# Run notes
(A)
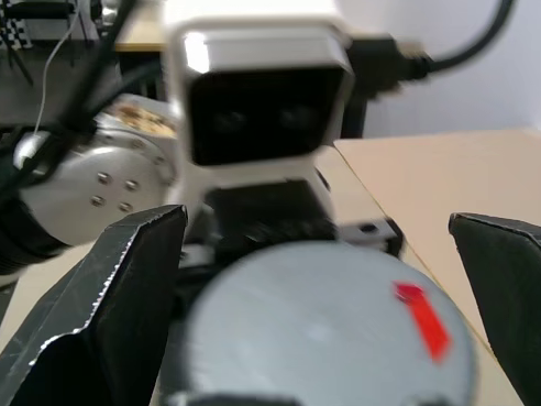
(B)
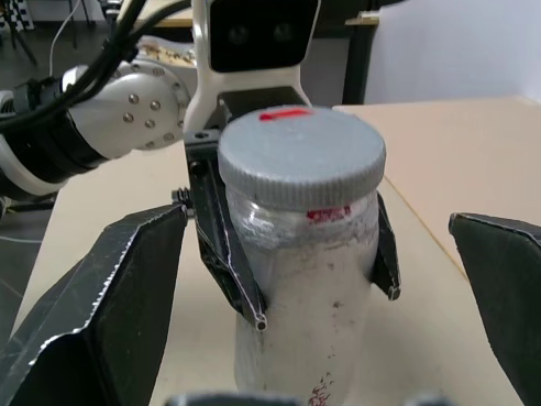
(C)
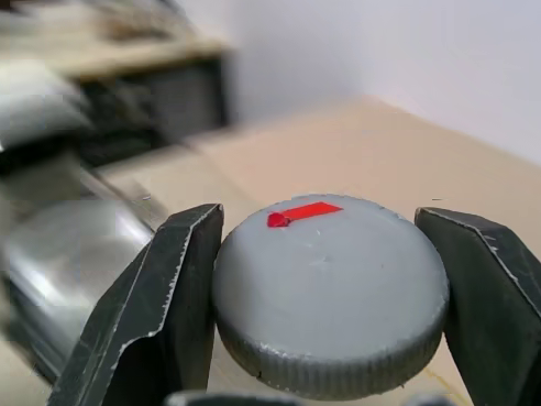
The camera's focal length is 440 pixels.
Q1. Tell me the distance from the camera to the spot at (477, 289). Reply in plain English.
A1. Close to 7.4 cm.

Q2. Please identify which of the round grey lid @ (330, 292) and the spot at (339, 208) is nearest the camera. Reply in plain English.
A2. The round grey lid @ (330, 292) is nearer.

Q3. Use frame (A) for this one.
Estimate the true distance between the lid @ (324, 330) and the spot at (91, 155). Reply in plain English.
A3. Roughly 12.9 cm in a straight line.

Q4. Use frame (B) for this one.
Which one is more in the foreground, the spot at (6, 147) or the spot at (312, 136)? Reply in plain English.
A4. It's the spot at (312, 136).

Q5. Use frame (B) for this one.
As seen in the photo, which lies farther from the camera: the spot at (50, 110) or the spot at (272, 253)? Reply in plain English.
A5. The spot at (50, 110), I'd say.

